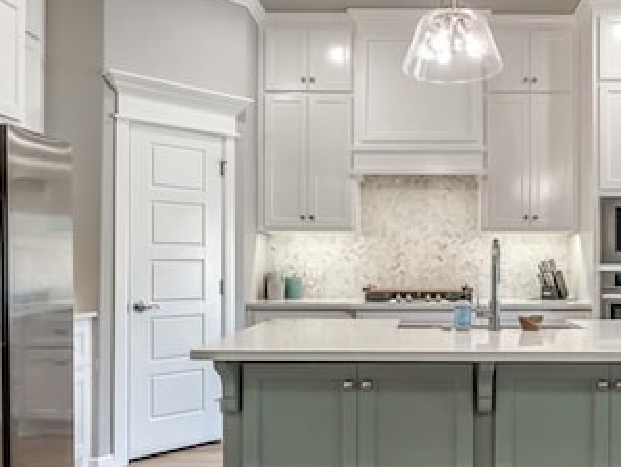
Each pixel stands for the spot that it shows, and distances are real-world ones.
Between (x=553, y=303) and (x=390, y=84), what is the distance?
193cm

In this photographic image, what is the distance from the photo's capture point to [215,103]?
4863mm

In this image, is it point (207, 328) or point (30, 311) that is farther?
point (207, 328)

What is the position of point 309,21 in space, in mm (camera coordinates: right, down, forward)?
(29, -1510, 5229)

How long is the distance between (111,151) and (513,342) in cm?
292

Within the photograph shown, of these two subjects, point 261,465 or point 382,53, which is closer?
point 261,465

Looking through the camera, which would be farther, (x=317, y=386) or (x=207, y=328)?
(x=207, y=328)

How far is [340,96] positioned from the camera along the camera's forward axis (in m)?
5.15

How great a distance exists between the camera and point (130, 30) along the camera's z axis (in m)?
4.53

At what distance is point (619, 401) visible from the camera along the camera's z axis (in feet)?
7.33

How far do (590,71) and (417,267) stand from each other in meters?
1.89

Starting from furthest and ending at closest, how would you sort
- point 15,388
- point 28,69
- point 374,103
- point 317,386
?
point 374,103 → point 28,69 → point 15,388 → point 317,386

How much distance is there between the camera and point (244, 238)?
5060 mm

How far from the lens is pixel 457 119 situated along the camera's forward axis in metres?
4.96

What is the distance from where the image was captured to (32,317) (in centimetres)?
326

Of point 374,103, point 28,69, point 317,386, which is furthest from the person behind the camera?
point 374,103

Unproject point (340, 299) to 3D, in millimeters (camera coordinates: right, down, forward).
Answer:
(254, 510, 5416)

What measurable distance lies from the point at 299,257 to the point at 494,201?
61.7 inches

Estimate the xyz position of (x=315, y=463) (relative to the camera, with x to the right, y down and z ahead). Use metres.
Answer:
(0.03, 0.80, 2.42)

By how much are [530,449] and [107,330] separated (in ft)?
9.24

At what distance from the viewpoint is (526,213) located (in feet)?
16.0

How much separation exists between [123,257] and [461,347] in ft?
8.86

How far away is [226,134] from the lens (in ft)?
16.2
